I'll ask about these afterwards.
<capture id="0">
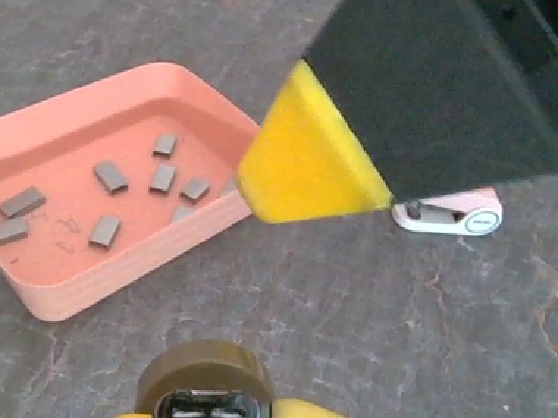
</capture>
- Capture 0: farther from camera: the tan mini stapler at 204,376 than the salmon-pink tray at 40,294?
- No
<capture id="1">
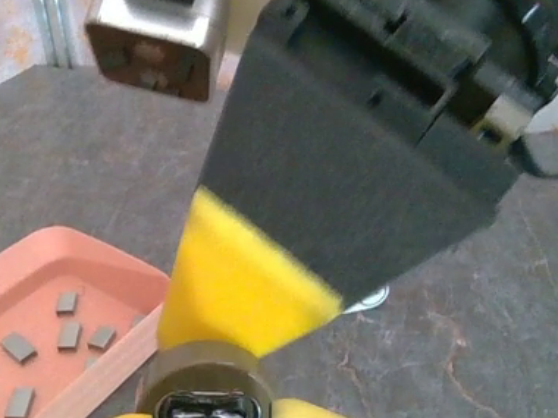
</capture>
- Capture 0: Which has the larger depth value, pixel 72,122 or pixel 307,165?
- Pixel 72,122
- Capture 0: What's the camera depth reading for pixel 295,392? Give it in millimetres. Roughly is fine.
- 301 mm
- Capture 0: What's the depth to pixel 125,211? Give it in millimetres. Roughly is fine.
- 360 mm
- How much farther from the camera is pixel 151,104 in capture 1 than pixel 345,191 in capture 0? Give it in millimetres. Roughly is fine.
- 583 mm
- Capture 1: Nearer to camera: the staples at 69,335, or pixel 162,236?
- The staples at 69,335
